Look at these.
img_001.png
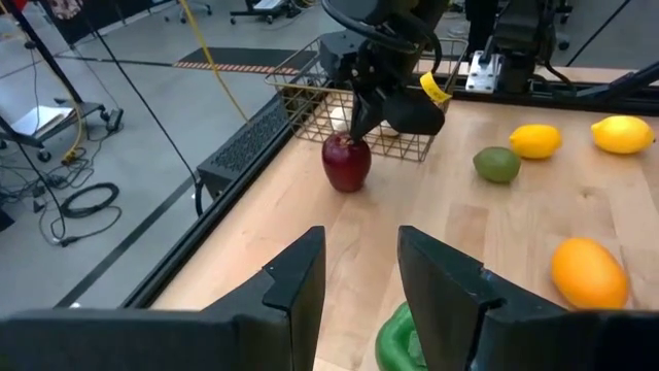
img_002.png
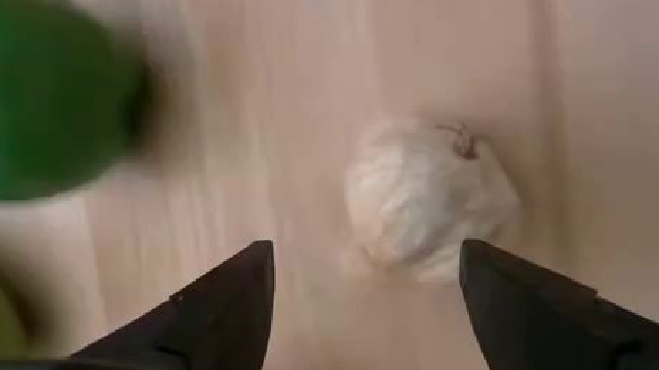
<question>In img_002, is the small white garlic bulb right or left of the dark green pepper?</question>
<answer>Right</answer>
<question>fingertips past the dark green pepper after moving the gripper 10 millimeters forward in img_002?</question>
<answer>No</answer>
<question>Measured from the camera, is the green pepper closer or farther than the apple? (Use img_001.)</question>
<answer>Closer</answer>
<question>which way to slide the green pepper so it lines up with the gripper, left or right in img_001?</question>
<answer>Left</answer>
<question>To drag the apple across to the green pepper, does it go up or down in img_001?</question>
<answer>Down</answer>
